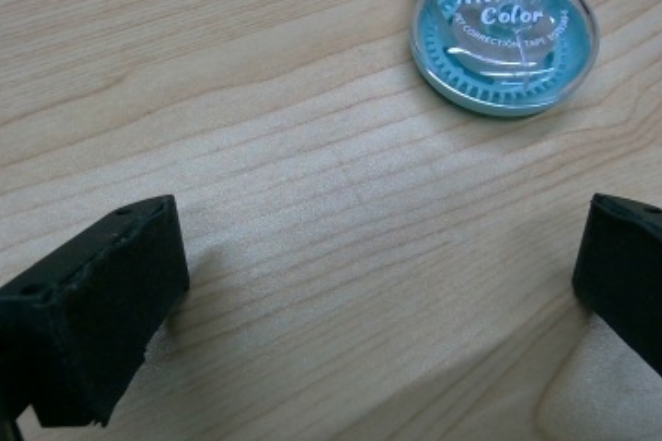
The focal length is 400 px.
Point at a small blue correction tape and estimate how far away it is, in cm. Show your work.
Pixel: (502, 50)
Endpoints: (416, 58), (594, 58)
Size in pixels = 594 - 416 = 178 px
Actual size ≈ 4.8 cm
Distance = focal length · actual size / size in pixels = 400 · 4.8 / 178 = 10.8 cm
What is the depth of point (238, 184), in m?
0.104
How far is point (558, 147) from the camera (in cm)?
11.0
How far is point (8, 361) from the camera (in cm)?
5.2
